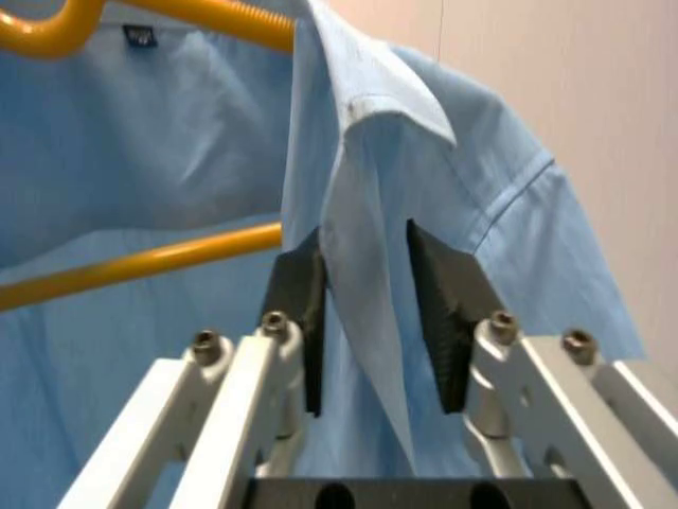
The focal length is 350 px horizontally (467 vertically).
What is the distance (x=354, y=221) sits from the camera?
0.386 feet

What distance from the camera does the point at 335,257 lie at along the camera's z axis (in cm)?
11.7

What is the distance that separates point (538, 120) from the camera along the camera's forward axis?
20.10 inches

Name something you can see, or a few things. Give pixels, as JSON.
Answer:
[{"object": "yellow clothes hanger", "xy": [159, 260]}]

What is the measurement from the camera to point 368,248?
0.401 feet
